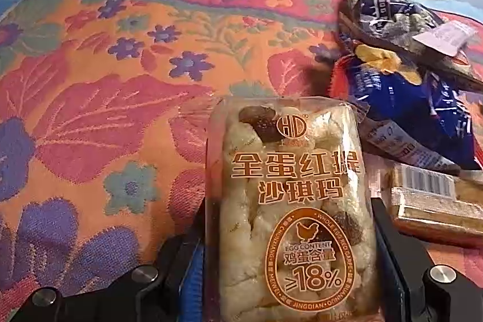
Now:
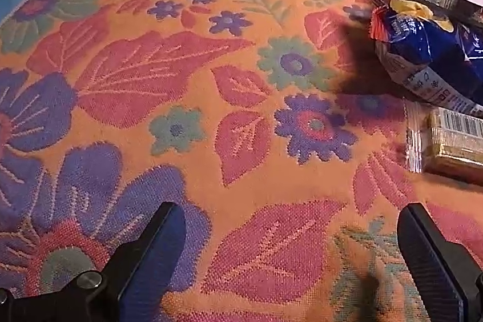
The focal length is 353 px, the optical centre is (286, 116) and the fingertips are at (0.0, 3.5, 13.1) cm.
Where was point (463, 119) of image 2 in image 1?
[427, 175]
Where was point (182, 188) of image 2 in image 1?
[137, 251]
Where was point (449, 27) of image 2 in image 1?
[416, 78]
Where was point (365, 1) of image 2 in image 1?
[332, 40]
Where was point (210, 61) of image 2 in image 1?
[168, 110]
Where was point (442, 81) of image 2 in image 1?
[407, 136]
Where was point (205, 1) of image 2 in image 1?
[167, 40]
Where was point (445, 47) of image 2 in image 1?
[411, 101]
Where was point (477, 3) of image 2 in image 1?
[447, 52]
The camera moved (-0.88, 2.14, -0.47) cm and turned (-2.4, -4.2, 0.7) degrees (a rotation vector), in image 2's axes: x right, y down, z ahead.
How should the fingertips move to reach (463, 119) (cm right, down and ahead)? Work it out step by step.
Same point in image 1: (427, 175)
Lens distortion: too large to triangulate
Depth: about 17.0 cm
Right of the camera: about 9.4 cm
Down from the camera: about 0.1 cm
From the fingertips = (right, down, depth) - fingertips = (9.4, 0.1, 17.0) - (0.0, 3.5, 13.1) = (9.4, -3.4, 3.9) cm
If I closed now, would that point be between the fingertips? no
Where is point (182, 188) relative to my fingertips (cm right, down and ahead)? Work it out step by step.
Same point in image 1: (137, 251)
Lens distortion: too large to triangulate
Depth: about 14.1 cm
Right of the camera: about -4.3 cm
Down from the camera: about 3.0 cm
From the fingertips = (right, down, depth) - fingertips = (-4.3, 3.0, 14.1) - (0.0, 3.5, 13.1) = (-4.3, -0.5, 1.0) cm
If I closed now, would that point be between the fingertips? maybe
